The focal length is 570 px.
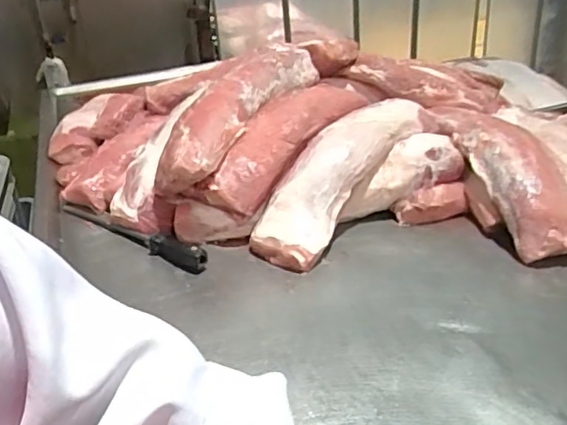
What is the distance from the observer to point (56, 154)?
142.0 centimetres

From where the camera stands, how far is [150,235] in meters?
1.016

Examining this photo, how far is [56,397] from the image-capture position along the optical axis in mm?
257

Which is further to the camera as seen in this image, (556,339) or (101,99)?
(101,99)

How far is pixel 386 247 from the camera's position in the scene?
0.997 meters

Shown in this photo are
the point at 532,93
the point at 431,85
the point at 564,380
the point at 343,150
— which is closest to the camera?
the point at 564,380

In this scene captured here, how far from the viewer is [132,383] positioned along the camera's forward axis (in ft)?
0.974

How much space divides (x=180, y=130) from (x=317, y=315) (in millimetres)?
423

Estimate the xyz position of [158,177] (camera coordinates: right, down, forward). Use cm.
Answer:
(-21.6, -6.1, 96.9)

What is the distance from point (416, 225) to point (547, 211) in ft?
0.723

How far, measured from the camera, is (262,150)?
1.026 meters

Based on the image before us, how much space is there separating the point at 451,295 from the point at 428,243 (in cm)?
16.3

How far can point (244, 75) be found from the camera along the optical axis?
3.704 feet

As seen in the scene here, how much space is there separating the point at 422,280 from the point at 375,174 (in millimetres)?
233

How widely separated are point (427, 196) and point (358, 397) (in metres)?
0.496

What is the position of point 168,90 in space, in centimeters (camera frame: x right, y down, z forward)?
(-27.9, -29.8, 136.3)

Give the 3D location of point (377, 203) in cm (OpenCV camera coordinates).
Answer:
(17.4, -1.8, 106.7)

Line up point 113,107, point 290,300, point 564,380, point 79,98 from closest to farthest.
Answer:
point 564,380
point 290,300
point 113,107
point 79,98

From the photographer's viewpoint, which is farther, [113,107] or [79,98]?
[79,98]

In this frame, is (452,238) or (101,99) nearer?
(452,238)

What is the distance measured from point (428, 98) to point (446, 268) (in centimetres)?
47.3

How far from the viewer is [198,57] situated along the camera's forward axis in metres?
2.761

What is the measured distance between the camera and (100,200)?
3.745 feet
